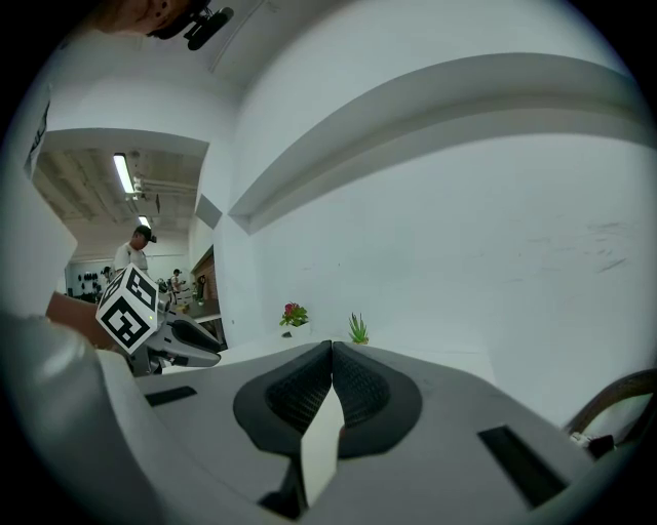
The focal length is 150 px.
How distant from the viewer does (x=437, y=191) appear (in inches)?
14.22

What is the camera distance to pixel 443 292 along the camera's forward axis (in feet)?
1.204

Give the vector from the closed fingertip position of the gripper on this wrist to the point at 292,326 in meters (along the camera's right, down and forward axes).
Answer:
(-0.147, 0.198, 0.489)

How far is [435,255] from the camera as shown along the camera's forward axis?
1.244ft

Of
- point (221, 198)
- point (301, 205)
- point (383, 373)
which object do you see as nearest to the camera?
point (383, 373)

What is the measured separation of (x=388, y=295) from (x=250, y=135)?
1.176 metres

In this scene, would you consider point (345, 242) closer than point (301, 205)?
Yes

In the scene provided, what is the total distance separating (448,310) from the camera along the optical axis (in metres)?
0.359

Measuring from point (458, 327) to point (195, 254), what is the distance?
13.880ft

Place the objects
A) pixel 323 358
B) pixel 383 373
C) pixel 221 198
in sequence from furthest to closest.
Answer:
pixel 221 198 → pixel 323 358 → pixel 383 373

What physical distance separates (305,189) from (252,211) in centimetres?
56.7

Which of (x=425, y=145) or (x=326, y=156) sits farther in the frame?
(x=326, y=156)

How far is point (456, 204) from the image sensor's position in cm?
33.5

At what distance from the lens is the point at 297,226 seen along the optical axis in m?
0.729

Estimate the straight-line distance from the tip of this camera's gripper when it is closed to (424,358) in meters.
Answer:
0.424

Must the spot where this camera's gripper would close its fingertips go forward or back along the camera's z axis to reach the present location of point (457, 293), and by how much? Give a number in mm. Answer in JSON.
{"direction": "forward", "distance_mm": 238}

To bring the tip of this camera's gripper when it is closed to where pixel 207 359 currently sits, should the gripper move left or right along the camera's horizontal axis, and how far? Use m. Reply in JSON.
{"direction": "left", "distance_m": 0.183}

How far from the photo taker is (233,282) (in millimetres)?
968

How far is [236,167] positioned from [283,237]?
66.1cm

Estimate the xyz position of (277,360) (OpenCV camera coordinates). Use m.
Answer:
(-0.030, 0.055, 0.078)

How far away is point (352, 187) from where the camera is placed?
53.2 cm

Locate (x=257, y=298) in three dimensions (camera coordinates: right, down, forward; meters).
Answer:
(-0.533, 0.250, 1.060)

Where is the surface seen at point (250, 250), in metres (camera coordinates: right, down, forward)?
(-0.582, -0.104, 1.067)

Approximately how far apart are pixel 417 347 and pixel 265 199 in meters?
1.063

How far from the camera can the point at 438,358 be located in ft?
1.105

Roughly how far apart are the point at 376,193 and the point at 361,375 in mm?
522

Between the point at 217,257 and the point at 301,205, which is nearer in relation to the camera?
the point at 301,205
